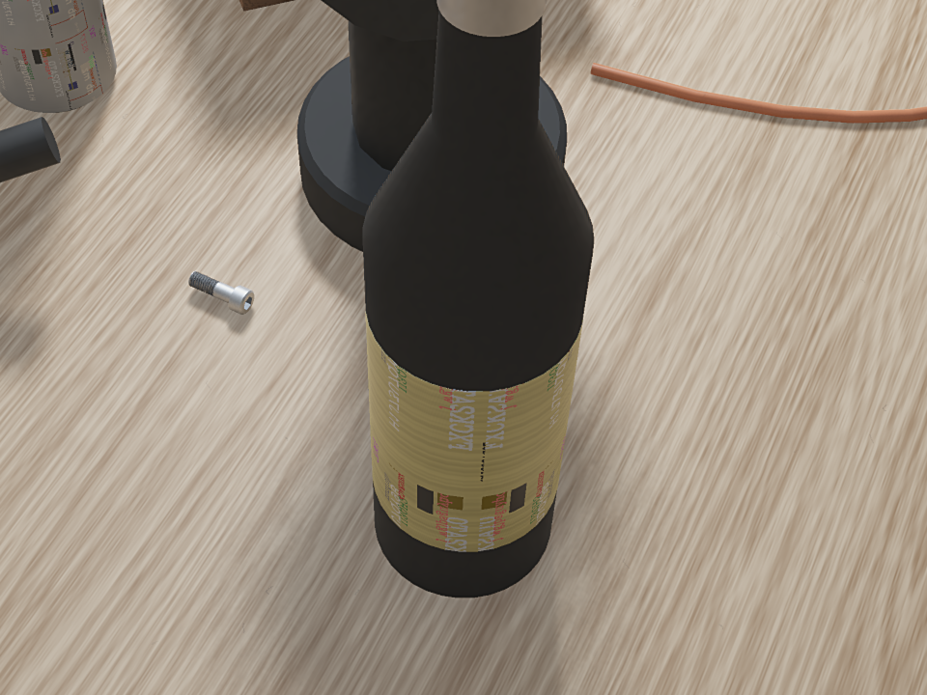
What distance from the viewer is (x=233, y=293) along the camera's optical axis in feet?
2.257

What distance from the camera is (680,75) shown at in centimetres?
80.1

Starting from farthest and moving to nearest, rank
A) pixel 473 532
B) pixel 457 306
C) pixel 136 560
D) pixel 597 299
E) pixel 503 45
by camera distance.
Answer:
1. pixel 597 299
2. pixel 136 560
3. pixel 473 532
4. pixel 457 306
5. pixel 503 45

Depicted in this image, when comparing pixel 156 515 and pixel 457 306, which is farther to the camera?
pixel 156 515

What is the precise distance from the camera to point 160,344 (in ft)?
2.245

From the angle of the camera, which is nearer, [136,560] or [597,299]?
[136,560]

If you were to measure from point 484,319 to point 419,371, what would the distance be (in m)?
0.040

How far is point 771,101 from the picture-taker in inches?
31.12

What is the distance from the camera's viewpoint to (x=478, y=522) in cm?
56.1

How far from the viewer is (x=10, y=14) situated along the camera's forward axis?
710mm

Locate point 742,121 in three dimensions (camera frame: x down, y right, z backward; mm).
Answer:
(-120, 147, -781)

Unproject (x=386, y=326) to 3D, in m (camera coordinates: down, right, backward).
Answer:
(-0.007, -0.025, -0.486)

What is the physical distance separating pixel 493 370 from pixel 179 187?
31.4cm

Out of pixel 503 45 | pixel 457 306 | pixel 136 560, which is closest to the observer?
pixel 503 45

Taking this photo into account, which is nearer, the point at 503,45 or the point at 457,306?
the point at 503,45

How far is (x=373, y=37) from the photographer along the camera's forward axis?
64.5 centimetres

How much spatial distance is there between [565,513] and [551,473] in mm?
76

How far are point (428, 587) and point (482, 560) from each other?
0.035 metres

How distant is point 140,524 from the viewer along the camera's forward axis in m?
0.628

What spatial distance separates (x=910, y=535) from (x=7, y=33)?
1.585 ft

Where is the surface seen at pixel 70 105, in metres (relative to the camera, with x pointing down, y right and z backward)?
(-0.125, -0.203, -0.762)

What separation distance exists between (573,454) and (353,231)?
153 mm

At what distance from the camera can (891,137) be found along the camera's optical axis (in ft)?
2.550
